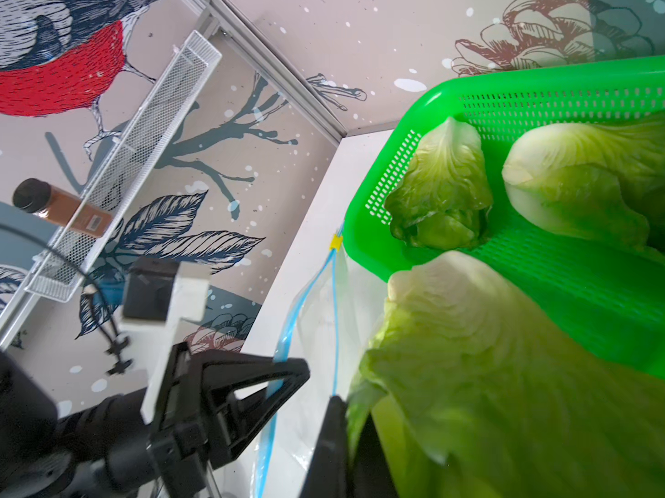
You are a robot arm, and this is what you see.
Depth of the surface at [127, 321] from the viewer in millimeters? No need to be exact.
Roughly 197 mm from the viewpoint.
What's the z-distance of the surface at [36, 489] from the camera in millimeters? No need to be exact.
Around 184 mm.
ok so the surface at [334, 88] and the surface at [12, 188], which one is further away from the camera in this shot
I think the surface at [334, 88].
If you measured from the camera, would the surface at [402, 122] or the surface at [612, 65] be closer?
The nearer one is the surface at [612, 65].
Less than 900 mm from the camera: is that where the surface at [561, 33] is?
yes
